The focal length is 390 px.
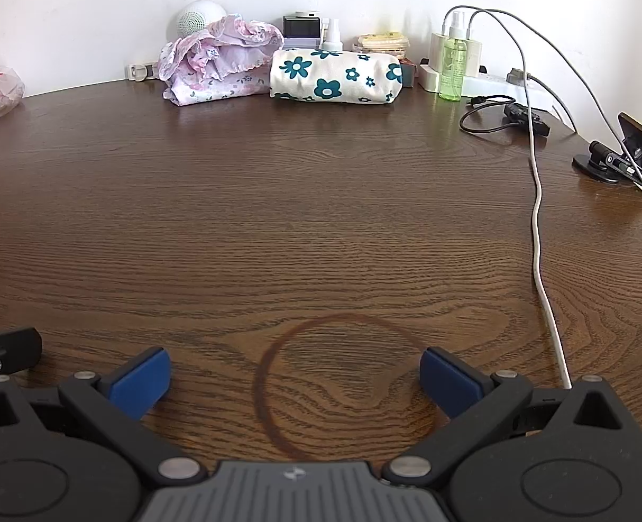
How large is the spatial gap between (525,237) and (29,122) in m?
0.641

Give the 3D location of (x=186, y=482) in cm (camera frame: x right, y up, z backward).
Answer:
(-2.0, -3.4, -5.2)

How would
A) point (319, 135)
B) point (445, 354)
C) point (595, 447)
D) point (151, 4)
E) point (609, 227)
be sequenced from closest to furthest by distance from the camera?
point (595, 447) → point (445, 354) → point (609, 227) → point (319, 135) → point (151, 4)

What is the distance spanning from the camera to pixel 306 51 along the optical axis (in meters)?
0.410

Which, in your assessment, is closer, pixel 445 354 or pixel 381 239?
pixel 445 354

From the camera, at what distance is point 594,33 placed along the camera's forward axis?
0.515 meters

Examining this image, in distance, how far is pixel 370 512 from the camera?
0.147 ft

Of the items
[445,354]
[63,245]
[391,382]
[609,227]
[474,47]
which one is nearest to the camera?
[445,354]

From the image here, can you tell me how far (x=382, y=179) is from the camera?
0.295 meters

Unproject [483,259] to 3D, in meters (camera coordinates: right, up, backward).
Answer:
(0.096, 0.001, -0.221)

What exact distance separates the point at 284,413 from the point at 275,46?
0.453 metres

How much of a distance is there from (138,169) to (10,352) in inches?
8.50

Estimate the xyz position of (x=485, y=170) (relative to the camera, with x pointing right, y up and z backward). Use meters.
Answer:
(0.145, 0.079, -0.320)

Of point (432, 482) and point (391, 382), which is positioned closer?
point (432, 482)

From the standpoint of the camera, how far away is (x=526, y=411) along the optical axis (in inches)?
3.05

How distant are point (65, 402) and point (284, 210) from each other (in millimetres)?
199

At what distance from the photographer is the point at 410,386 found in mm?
153

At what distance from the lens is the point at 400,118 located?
16.37 inches

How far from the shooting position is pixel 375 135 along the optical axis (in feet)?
1.202

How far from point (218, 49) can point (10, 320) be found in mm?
398

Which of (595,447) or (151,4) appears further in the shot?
(151,4)

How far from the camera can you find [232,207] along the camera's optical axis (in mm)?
256

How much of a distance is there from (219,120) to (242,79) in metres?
0.100
